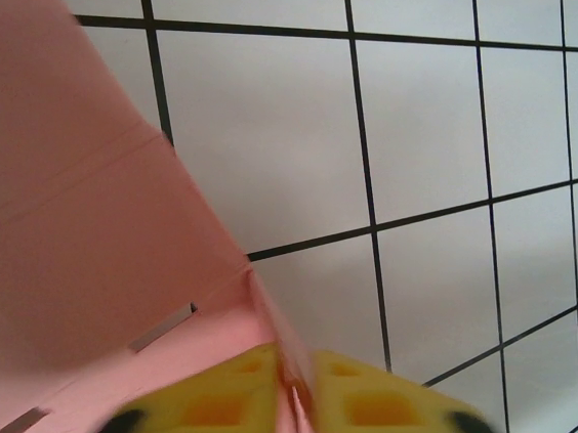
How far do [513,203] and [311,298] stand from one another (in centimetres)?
17.0

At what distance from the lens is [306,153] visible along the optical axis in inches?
7.70

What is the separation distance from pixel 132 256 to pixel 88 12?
9.1cm

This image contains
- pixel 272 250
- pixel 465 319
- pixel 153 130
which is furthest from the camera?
pixel 465 319

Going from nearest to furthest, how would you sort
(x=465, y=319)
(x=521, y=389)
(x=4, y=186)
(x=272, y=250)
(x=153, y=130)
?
(x=4, y=186), (x=153, y=130), (x=272, y=250), (x=465, y=319), (x=521, y=389)

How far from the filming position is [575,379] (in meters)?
0.323

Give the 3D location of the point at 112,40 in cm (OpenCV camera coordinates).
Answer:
(-6.7, -6.7, 15.3)

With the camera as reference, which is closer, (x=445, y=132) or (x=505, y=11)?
(x=445, y=132)

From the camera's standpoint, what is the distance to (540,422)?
30.0 cm

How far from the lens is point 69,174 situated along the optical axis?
138 mm

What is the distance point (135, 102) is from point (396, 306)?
0.167 metres

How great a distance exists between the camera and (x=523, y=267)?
28.4cm

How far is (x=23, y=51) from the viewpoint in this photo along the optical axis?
0.134 metres

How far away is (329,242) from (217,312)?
0.224ft

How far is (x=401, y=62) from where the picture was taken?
223mm

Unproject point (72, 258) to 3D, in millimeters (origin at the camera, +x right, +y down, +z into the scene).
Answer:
(-73, 14, 136)

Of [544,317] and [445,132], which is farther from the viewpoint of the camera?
[544,317]

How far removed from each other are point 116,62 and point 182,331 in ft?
0.347

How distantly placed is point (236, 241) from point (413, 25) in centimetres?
15.8

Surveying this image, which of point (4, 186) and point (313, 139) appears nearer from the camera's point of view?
point (4, 186)

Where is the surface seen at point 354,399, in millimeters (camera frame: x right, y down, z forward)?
(11, 31, 68)

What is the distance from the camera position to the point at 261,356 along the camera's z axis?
0.275 ft

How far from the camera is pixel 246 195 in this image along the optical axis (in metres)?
0.181
